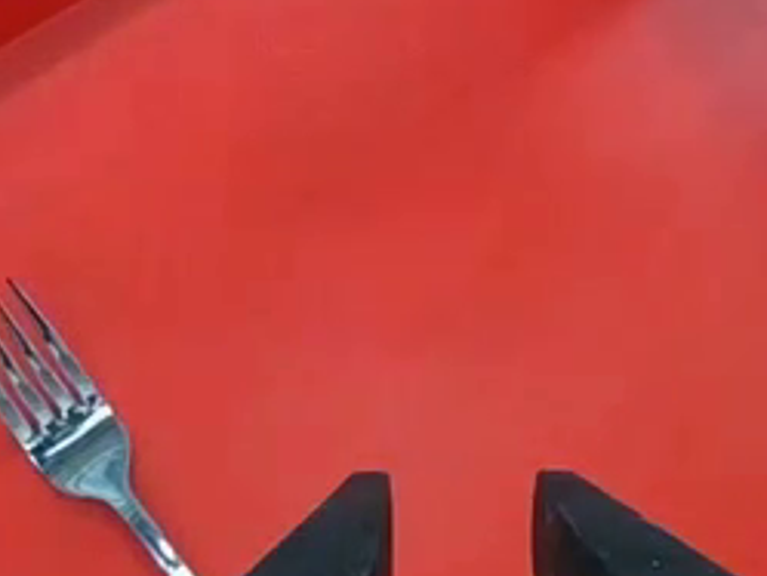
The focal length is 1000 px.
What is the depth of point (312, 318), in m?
0.318
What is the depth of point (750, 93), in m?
0.397
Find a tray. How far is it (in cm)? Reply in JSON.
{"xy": [488, 183], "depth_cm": 34.9}
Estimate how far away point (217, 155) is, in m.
0.317
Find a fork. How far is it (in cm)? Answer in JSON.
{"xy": [44, 395], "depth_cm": 28.4}
